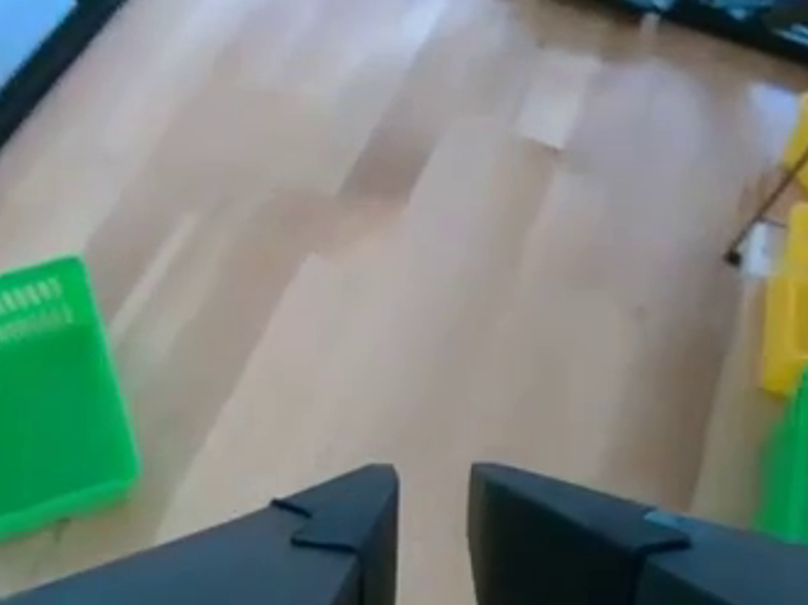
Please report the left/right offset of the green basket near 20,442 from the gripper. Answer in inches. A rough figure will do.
8 inches left.

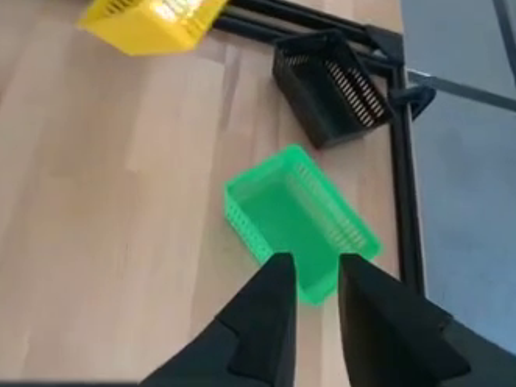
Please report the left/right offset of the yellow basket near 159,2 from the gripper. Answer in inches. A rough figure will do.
3 inches left.

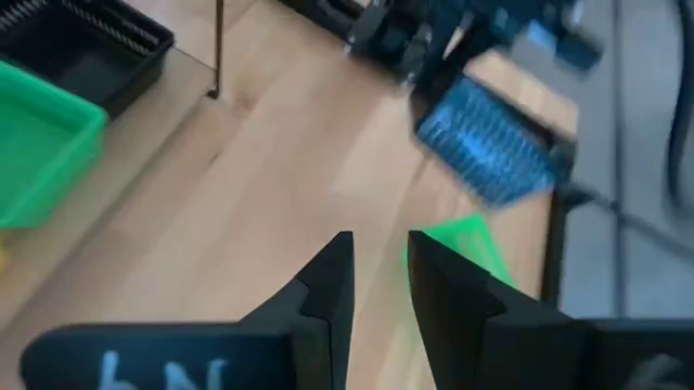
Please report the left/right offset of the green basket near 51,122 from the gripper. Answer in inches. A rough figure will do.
11 inches left.

